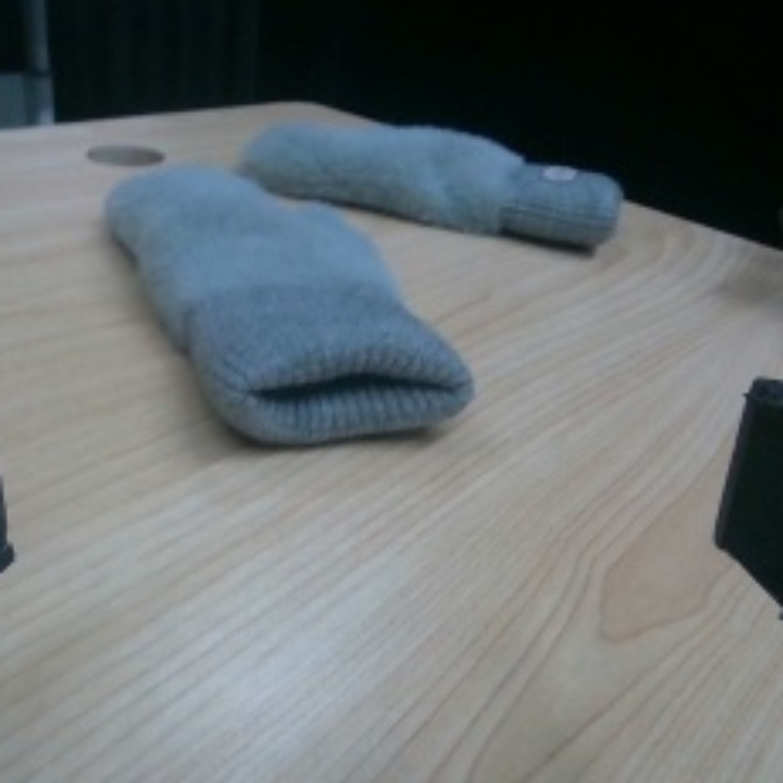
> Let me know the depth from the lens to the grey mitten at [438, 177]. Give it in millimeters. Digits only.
414
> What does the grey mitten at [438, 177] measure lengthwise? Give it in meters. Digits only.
0.210
